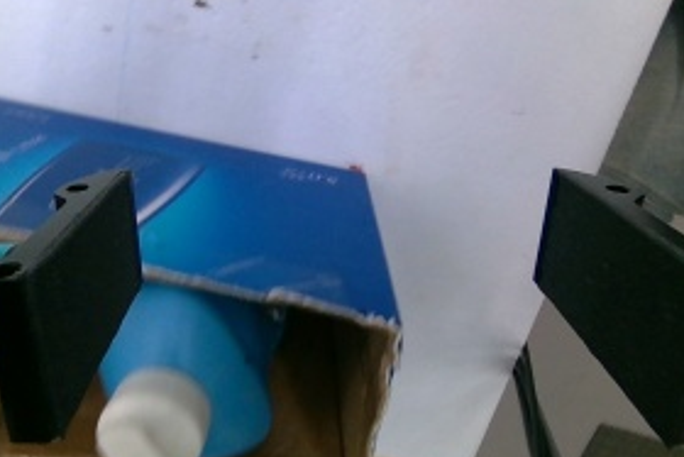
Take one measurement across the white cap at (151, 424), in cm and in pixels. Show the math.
Physical size ≈ 3.2 cm
Edges: (98, 424), (208, 424)
Apparent size = 208 − 98 = 110 px
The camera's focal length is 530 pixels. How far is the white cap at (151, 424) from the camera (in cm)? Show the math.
Depth = focal length × physical size ÷ apparent size = 530 × 3.2 ÷ 110 = 15.4 cm
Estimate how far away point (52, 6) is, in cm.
31.1
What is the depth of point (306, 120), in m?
0.328
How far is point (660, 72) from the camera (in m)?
0.428
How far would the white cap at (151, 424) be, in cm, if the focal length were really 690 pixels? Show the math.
Depth = focal length × physical size ÷ apparent size = 690 × 3.2 ÷ 110 = 20.1 cm
